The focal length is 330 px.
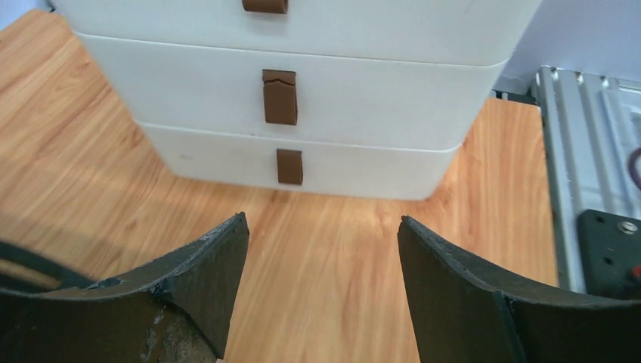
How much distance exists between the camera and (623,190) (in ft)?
1.024

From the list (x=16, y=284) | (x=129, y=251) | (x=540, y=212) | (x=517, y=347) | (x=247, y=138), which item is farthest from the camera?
(x=540, y=212)

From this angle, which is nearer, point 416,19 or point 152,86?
point 416,19

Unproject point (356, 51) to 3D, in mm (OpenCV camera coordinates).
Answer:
(16, -73, 179)

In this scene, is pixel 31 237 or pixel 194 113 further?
pixel 31 237

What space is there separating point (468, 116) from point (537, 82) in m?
0.292

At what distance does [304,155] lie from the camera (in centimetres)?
26.2

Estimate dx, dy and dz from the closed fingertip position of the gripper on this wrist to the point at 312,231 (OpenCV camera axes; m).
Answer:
(-0.011, 0.024, 0.141)

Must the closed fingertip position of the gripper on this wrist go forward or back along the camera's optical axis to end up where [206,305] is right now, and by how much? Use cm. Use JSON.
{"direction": "back", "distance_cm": 5.4}

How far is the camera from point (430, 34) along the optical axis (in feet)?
0.546

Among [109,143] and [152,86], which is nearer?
[152,86]

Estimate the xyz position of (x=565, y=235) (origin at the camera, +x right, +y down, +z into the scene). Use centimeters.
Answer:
(21.0, 4.5, 28.4)

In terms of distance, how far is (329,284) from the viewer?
10.42 inches

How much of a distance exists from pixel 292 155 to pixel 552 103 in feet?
1.077

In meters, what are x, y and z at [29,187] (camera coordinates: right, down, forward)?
(-0.284, 0.002, 0.310)

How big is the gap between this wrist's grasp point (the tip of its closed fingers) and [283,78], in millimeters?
96

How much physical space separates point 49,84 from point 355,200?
0.390 m

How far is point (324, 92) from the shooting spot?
20.6cm

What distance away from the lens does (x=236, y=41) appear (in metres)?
0.181

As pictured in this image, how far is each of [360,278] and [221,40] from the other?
20.0 centimetres

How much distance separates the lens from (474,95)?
19.9cm

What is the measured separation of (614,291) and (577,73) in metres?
0.300

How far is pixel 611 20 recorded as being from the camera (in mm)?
361

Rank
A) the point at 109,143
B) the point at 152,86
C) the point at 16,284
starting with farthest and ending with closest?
the point at 109,143
the point at 152,86
the point at 16,284

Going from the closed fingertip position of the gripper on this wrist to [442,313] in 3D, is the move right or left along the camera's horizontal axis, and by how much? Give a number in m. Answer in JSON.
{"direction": "right", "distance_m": 0.035}

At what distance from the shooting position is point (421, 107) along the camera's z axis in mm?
209

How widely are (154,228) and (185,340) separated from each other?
0.782 ft
